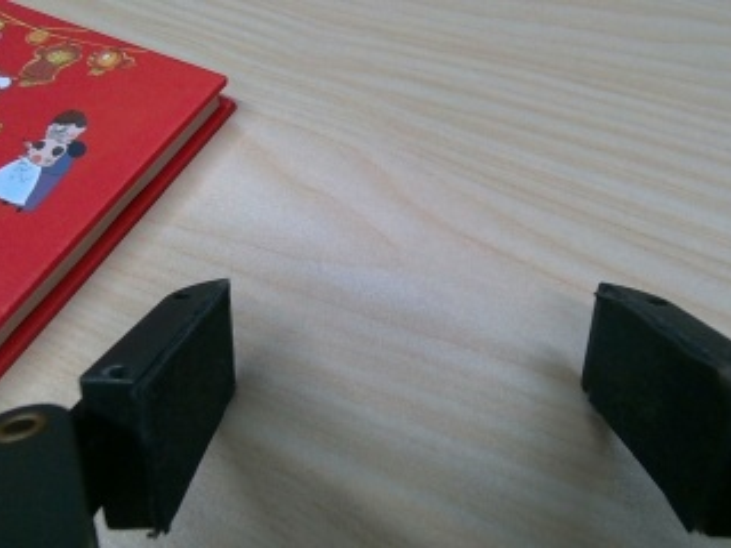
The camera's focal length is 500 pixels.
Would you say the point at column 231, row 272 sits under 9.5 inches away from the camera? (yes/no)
Yes.

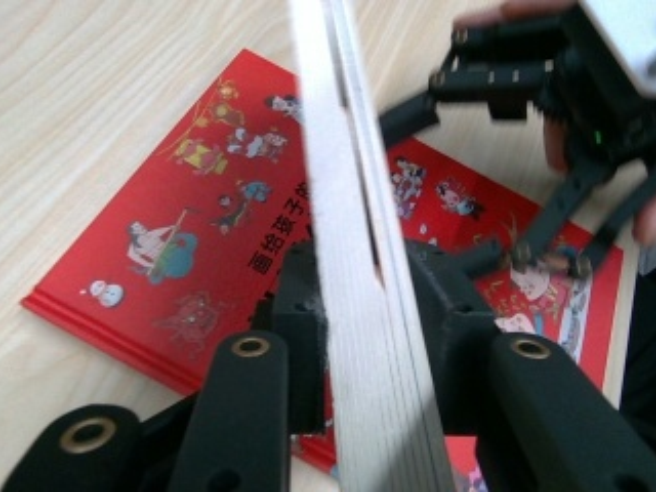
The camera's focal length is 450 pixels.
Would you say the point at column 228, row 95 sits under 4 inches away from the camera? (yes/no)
No.

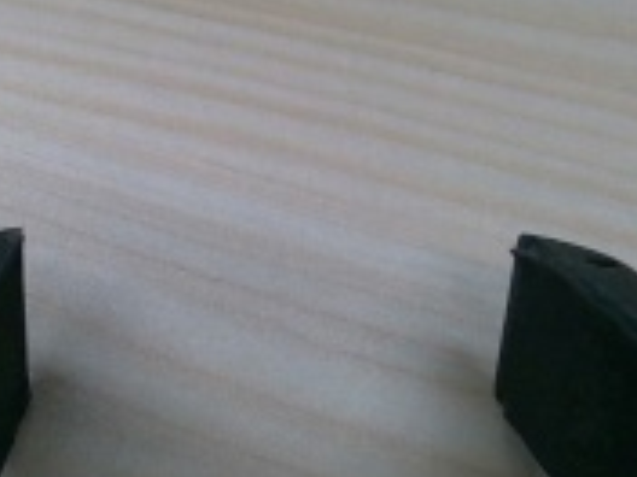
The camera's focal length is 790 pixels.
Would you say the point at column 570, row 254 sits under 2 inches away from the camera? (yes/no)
No.

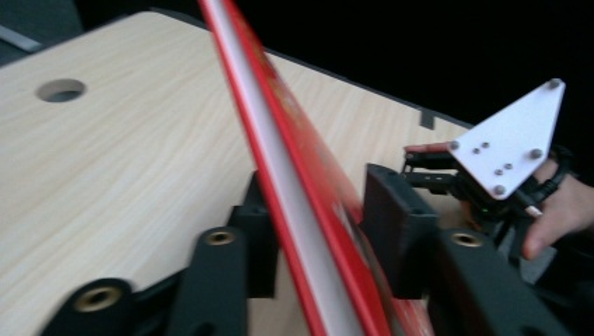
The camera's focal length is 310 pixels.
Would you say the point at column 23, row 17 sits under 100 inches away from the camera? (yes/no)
Yes.

